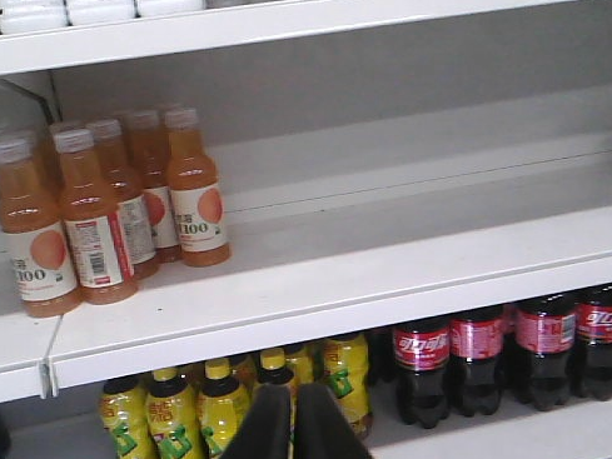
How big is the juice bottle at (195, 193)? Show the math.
True size ~ 19.4 cm
Edge pixels: (181, 109), (207, 263)
Size in pixels = sqrt((207 - 181)**2 + (263 - 109)**2) = 156 px
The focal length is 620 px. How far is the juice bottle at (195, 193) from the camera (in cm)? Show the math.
Depth = focal length * true size / size in pixels = 620 * 19.4 / 156 = 77.1 cm
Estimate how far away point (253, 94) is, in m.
0.901
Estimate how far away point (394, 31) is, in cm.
89.6
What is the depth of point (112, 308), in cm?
71.6
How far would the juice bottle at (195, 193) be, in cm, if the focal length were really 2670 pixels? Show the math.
Depth = focal length * true size / size in pixels = 2670 * 19.4 / 156 = 332.0 cm
